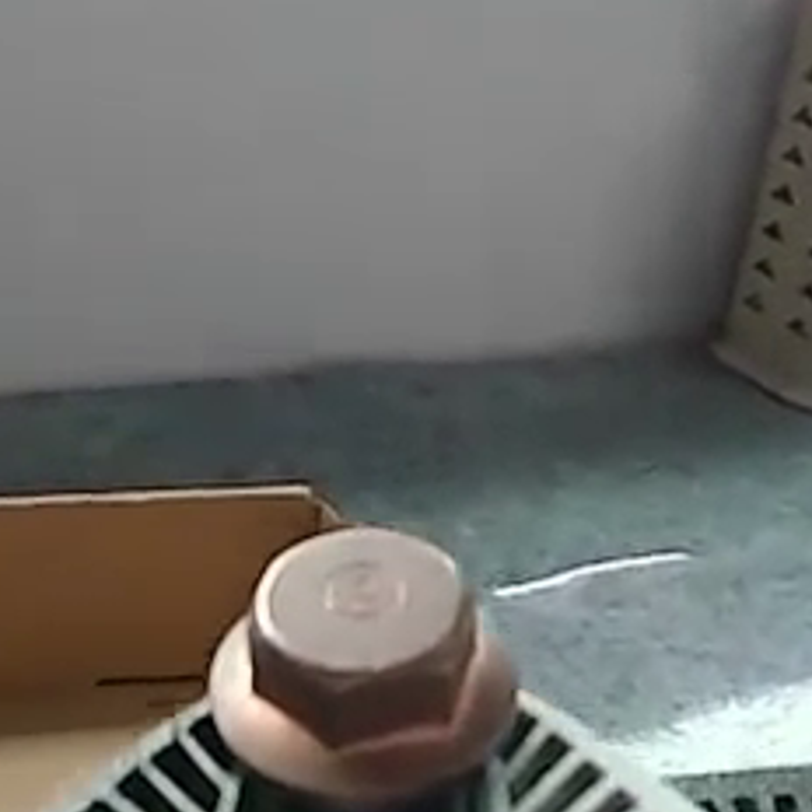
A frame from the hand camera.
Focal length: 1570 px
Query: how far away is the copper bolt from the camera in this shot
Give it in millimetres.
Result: 103
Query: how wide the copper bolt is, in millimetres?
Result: 20
